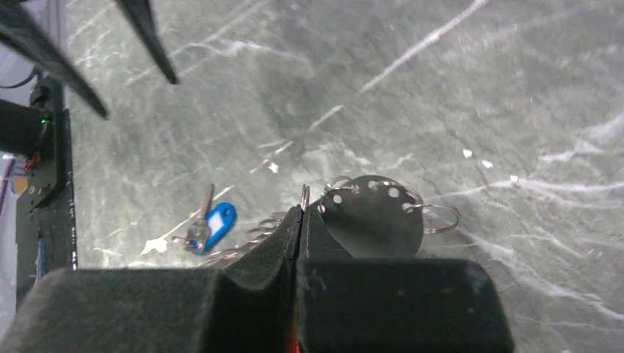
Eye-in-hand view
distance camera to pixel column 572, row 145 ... 140 mm
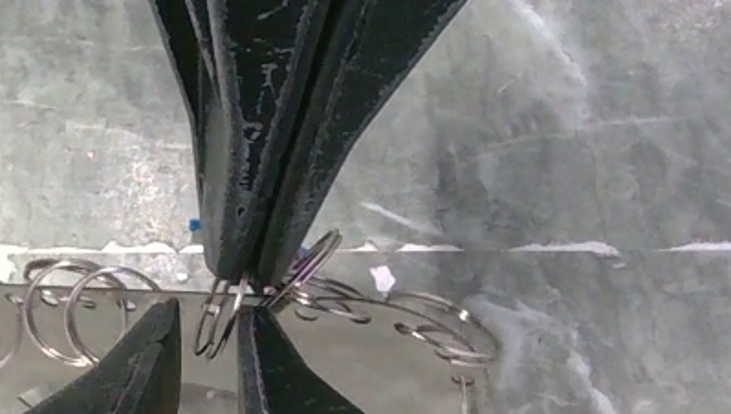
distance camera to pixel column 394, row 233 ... 234 mm
